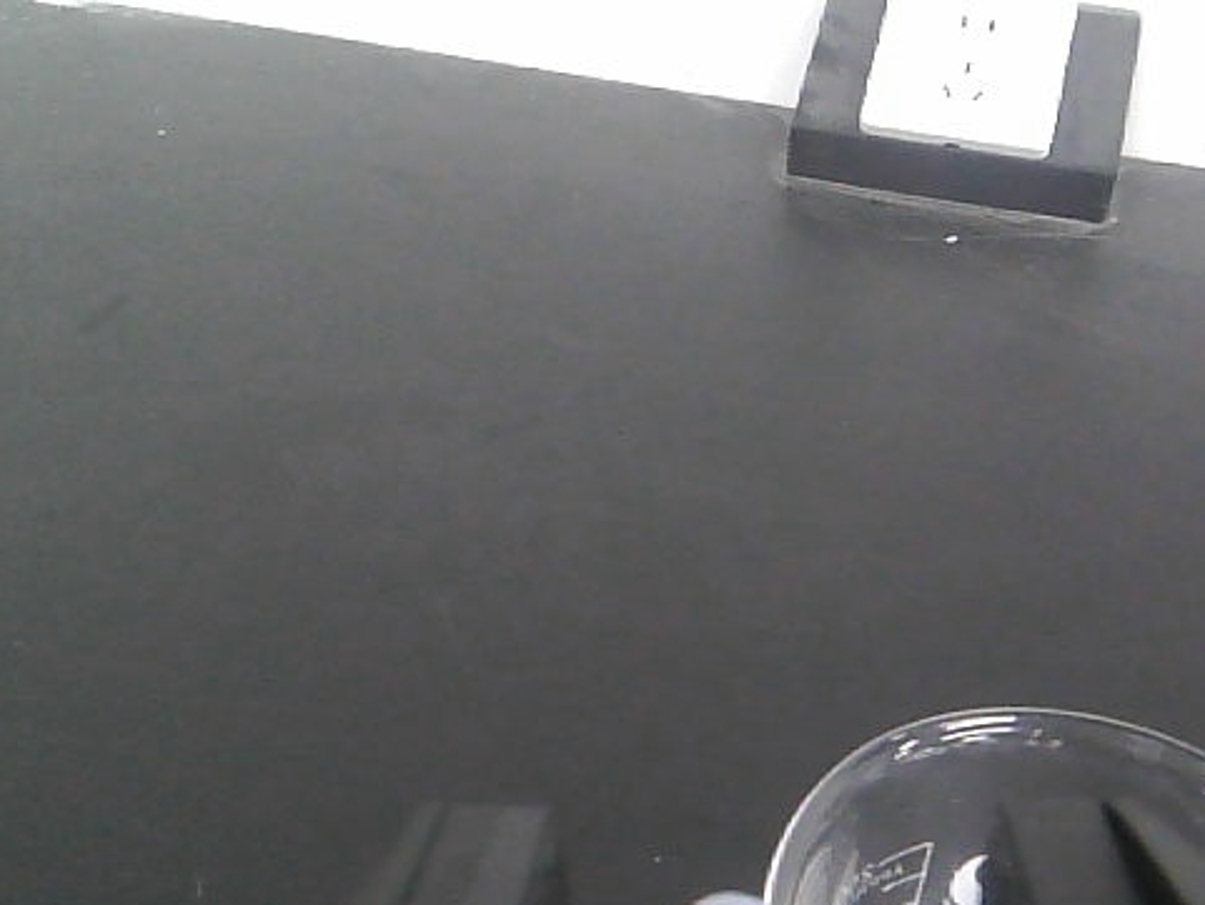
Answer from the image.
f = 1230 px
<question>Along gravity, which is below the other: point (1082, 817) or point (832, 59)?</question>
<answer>Point (832, 59)</answer>
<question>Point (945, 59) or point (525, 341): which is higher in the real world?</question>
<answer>Point (945, 59)</answer>
